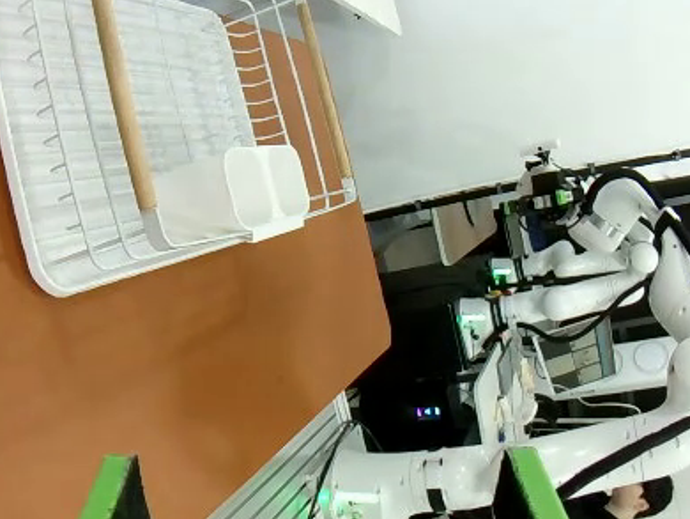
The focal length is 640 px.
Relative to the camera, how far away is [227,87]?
826mm

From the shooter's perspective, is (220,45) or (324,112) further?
(324,112)

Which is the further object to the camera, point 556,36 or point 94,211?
point 556,36

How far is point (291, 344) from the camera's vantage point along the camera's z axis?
86.4 centimetres

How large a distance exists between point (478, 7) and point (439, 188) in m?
0.510

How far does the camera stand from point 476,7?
5.317 ft

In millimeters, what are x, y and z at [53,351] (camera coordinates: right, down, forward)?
(-240, 75, 490)

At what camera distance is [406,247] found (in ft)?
9.684

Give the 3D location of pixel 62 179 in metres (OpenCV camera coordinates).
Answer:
(-0.251, -0.073, 0.534)

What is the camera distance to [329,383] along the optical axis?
3.137 feet

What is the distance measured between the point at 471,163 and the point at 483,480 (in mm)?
958

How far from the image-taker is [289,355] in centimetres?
85.8

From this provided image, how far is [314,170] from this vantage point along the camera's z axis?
1048 millimetres

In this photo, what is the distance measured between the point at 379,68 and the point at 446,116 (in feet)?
0.751

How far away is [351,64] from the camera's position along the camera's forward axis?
1.753 metres

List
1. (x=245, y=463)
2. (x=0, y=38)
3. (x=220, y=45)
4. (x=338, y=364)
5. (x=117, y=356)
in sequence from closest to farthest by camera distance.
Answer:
1. (x=0, y=38)
2. (x=117, y=356)
3. (x=245, y=463)
4. (x=220, y=45)
5. (x=338, y=364)

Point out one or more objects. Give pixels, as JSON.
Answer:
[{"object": "rack", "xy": [50, 172]}]

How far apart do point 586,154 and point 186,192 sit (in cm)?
134.4
